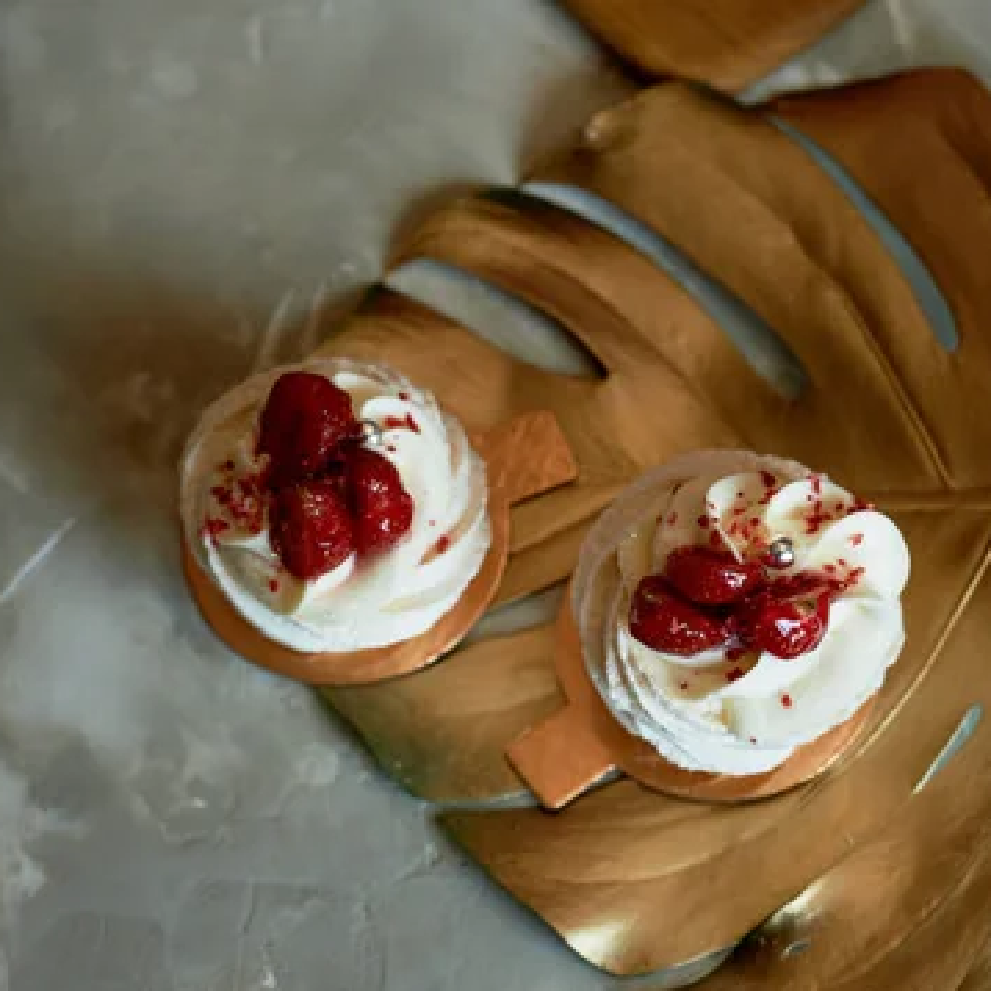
[INFO] the pavlova dessert at column 737, row 610 - width: 70 millimeters
[INFO] the strawberry piece at column 303, row 427 width, estimated: 17 millimeters
[INFO] distance from the pavlova dessert at column 737, row 610 to the strawberry piece at column 303, row 427: 95 millimeters
